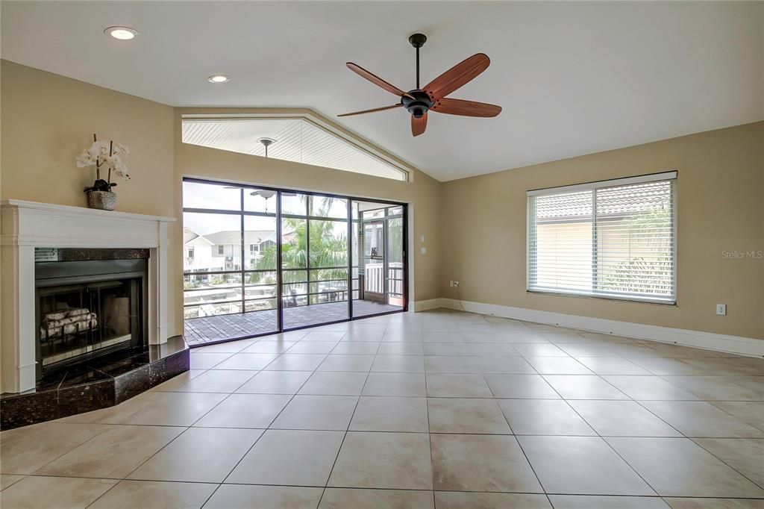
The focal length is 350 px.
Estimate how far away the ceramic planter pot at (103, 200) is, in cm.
311.3
